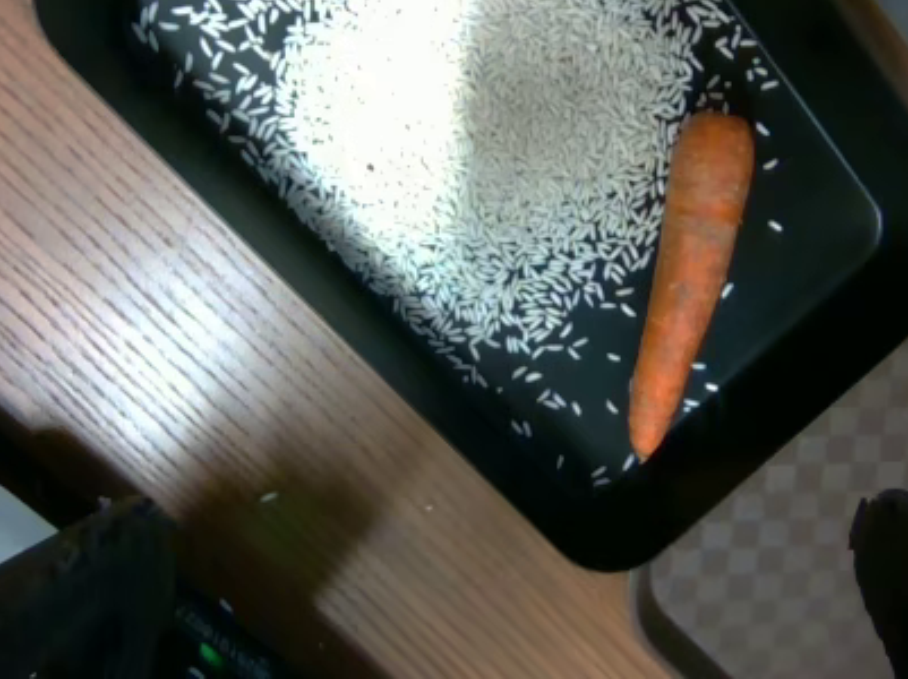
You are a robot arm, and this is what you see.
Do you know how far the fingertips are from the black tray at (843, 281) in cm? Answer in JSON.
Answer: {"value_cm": 23.9}
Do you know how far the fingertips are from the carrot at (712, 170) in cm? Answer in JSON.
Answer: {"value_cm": 18.1}
